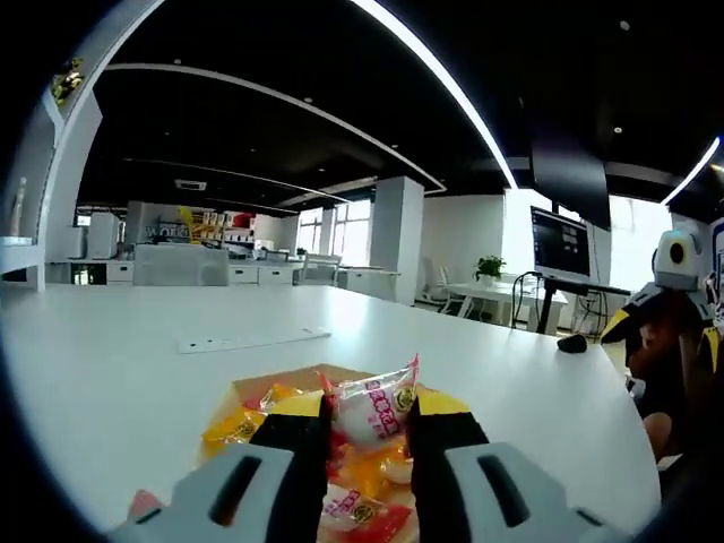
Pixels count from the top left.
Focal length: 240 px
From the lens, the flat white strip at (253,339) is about 37 centimeters away.
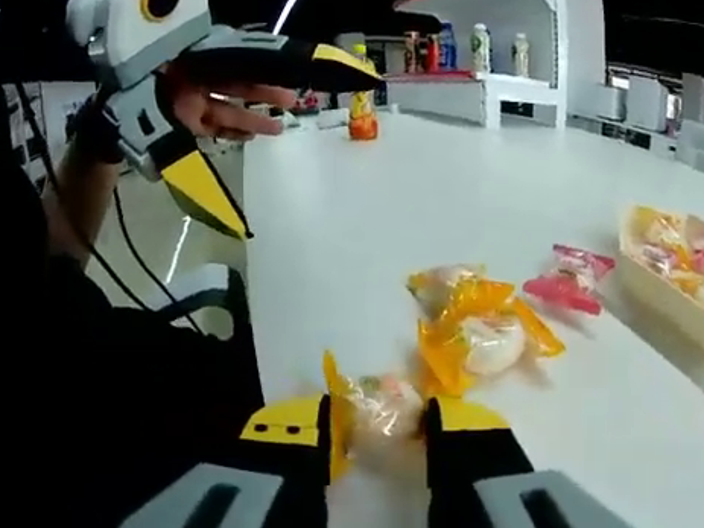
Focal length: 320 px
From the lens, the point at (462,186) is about 37 centimeters away.
